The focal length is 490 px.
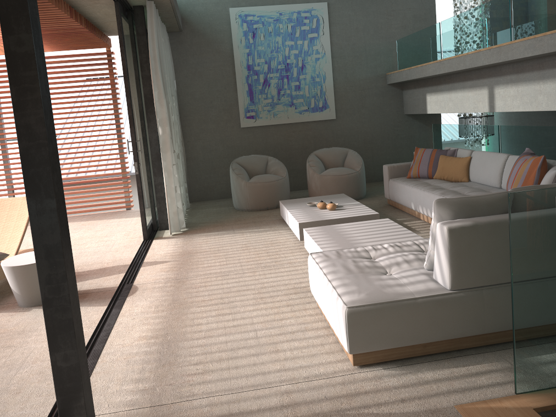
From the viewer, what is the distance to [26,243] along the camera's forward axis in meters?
6.63

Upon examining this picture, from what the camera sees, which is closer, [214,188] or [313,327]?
[313,327]

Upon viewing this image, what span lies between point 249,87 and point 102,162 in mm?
4966

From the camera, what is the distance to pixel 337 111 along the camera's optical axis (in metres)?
8.67

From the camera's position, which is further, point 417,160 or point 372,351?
point 417,160

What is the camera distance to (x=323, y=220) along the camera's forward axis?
17.2ft

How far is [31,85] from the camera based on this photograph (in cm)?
202

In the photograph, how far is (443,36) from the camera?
6.88 m

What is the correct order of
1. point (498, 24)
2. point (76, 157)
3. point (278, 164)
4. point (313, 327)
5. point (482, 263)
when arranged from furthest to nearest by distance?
point (76, 157) → point (278, 164) → point (498, 24) → point (313, 327) → point (482, 263)

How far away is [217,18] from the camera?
8.09 m

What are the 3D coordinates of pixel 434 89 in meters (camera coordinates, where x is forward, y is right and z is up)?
(7.56, 2.47, 1.88)

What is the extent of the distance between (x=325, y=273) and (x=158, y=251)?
292 centimetres

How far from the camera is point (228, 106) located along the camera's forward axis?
330 inches

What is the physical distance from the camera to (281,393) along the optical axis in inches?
102

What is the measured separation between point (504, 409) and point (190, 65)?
7.23 m

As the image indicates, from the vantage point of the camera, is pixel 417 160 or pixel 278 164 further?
pixel 278 164

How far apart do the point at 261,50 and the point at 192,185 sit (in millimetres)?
2667

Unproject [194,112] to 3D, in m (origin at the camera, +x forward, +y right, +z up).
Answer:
(8.33, -1.45, 1.66)

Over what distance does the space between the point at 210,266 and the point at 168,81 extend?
338 centimetres

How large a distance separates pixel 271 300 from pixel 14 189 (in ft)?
20.7

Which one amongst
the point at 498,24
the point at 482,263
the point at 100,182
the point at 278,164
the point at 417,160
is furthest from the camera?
the point at 100,182

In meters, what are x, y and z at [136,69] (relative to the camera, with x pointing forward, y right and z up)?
(6.19, -1.84, 1.80)

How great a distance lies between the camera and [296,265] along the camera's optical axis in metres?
4.61
